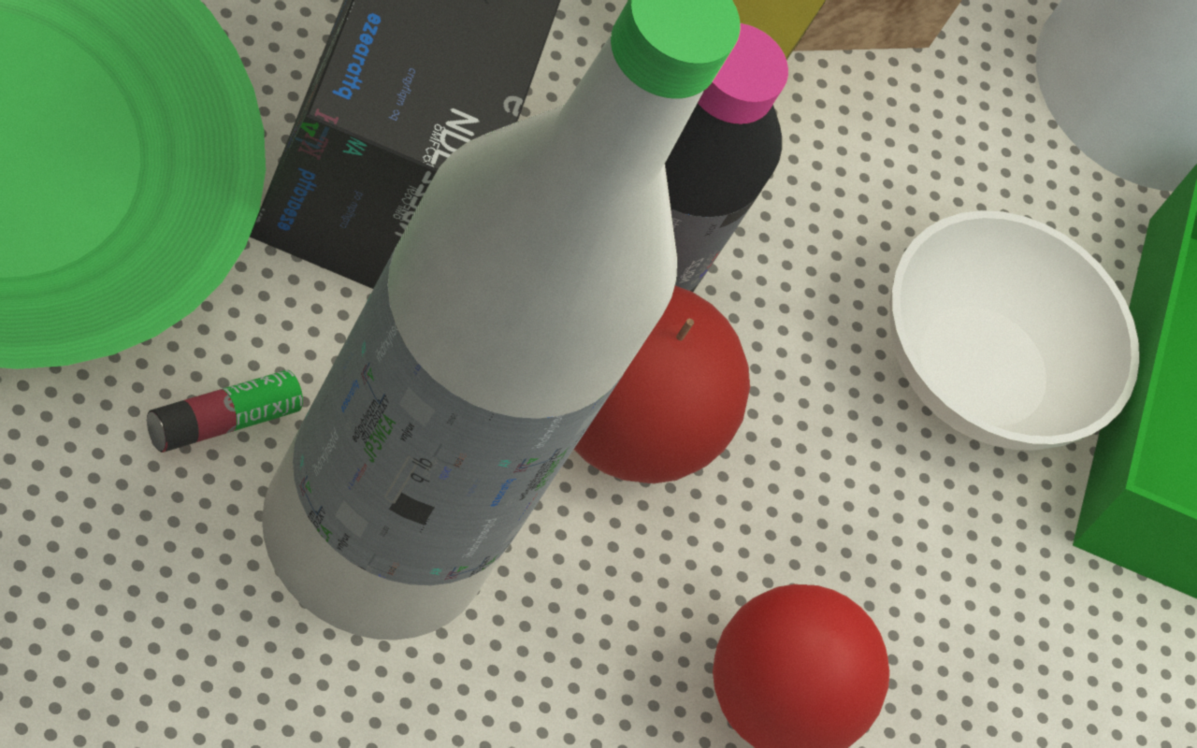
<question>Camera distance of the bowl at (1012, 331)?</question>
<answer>4.5 ft</answer>
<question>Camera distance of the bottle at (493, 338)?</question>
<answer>3.5 ft</answer>
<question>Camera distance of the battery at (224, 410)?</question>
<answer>4.0 ft</answer>
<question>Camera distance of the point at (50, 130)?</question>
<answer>4.2 ft</answer>
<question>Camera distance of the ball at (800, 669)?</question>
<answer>4.0 ft</answer>
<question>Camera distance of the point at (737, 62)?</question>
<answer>4.0 ft</answer>
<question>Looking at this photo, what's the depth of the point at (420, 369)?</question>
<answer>3.6 ft</answer>
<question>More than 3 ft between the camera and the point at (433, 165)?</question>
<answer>yes</answer>
